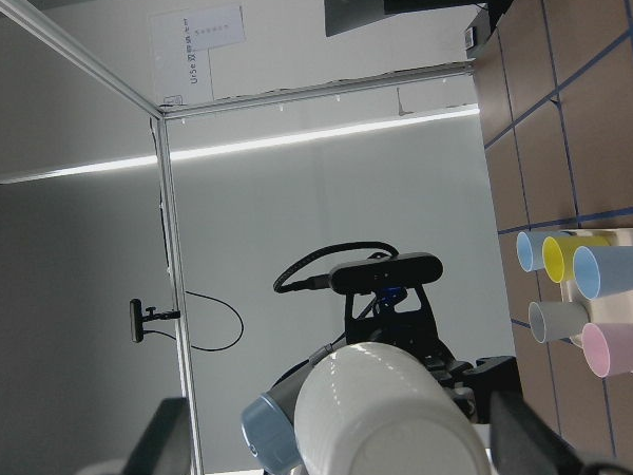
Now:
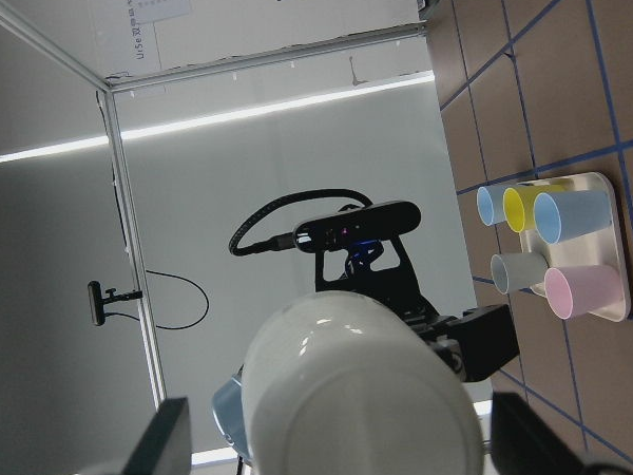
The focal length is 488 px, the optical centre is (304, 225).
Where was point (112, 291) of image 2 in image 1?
[152, 310]
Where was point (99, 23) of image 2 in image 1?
[157, 49]
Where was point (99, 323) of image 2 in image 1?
[138, 340]
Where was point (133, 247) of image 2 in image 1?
[174, 268]
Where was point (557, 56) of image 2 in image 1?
[604, 107]
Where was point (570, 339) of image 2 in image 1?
[609, 398]
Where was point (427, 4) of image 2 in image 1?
[475, 44]
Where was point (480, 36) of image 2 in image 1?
[527, 80]
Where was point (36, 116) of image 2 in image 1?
[93, 135]
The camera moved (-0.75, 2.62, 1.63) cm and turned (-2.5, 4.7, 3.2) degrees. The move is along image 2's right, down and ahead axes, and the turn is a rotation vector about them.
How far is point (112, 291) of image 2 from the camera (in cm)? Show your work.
Match in image 1: (152, 310)
Lens distortion: small
With the camera's turn undone = (152, 310) rotated by (2.5, -4.7, -3.2) degrees = (113, 300)
Parallax in y = 300 − 291 = 9 px, too small to triangulate
Estimated depth ≈ 135.9 cm
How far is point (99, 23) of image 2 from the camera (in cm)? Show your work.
Match in image 1: (157, 49)
Lens distortion: small
With the camera's turn undone = (157, 49) rotated by (2.5, -4.7, -3.2) degrees = (98, 29)
Parallax in y = 29 − 23 = 6 px, too small to triangulate
Estimated depth ≈ 247.6 cm
